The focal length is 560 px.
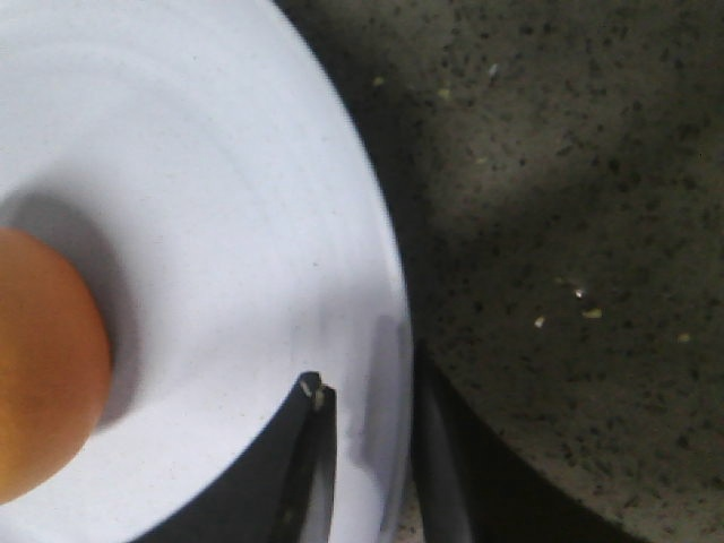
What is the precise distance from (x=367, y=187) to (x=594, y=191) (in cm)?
5.3

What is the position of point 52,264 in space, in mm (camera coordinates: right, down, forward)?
(-78, 1, 144)

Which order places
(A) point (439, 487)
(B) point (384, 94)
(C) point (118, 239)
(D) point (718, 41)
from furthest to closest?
1. (C) point (118, 239)
2. (B) point (384, 94)
3. (D) point (718, 41)
4. (A) point (439, 487)

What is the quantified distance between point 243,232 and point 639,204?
0.094 metres

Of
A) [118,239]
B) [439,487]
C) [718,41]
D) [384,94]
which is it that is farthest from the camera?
[118,239]

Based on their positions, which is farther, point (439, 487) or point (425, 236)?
point (425, 236)

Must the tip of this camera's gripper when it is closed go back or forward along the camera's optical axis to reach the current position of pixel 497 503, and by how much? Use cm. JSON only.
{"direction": "back", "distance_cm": 4.9}

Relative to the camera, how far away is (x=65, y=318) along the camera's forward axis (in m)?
0.136

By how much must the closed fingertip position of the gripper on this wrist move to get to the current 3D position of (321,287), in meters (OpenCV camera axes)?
(-0.012, -0.025, 0.017)

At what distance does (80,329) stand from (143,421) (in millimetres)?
38

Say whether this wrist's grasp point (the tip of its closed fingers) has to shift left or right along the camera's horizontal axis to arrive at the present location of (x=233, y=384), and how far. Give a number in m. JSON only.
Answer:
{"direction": "left", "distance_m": 0.037}

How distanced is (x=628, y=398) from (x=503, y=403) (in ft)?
0.088

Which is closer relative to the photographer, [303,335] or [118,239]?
[303,335]

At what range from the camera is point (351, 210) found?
118 mm

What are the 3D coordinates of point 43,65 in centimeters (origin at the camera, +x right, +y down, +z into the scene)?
(-9.0, -5.5, 16.1)

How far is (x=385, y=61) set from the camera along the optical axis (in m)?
0.137

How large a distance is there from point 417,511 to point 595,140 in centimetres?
10.0

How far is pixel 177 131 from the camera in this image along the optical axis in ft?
0.490

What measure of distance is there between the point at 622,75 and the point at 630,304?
5.0 cm

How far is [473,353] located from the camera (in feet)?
0.444

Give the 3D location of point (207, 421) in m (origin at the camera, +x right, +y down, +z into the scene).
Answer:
(-0.042, 0.045, 0.155)

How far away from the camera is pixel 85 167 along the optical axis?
16.2 centimetres

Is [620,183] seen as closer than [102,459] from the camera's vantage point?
Yes

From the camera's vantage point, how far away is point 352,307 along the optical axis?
0.414 feet

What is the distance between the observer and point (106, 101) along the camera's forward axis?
0.156 m

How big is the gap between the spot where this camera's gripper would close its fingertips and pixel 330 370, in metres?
0.020

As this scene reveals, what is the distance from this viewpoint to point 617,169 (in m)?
0.122
